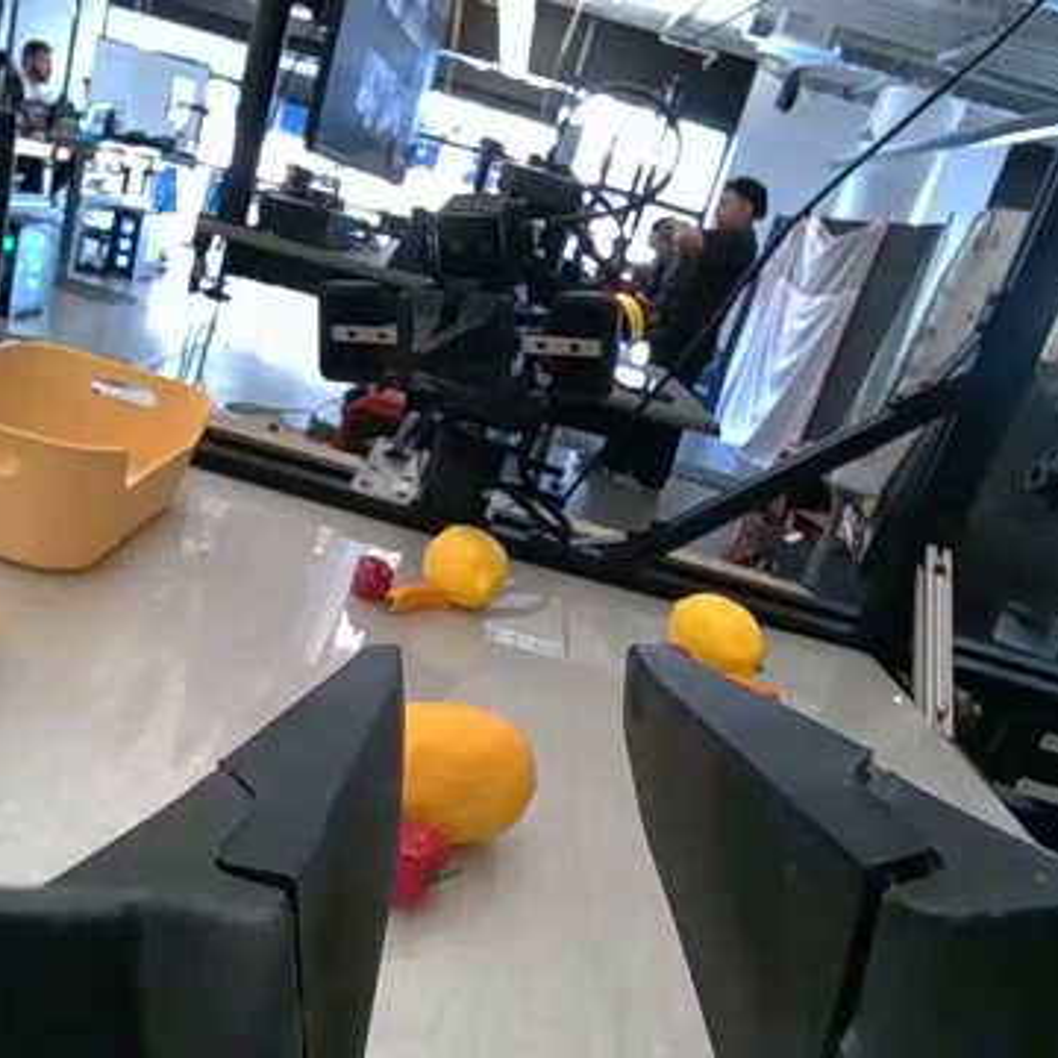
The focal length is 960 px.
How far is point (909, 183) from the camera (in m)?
4.336
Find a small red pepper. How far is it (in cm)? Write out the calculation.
Position in the image: (424, 862)
Edge pixels: (419, 903), (428, 827)
Span in the image = √((428 − 419)² + (903 − 827)²) = 77 px
True span ≈ 2.8 cm
Depth = focal length × true span / span in the image = 960 × 2.8 / 77 = 34.9 cm
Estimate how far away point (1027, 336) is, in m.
0.699
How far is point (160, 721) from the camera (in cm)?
42.0
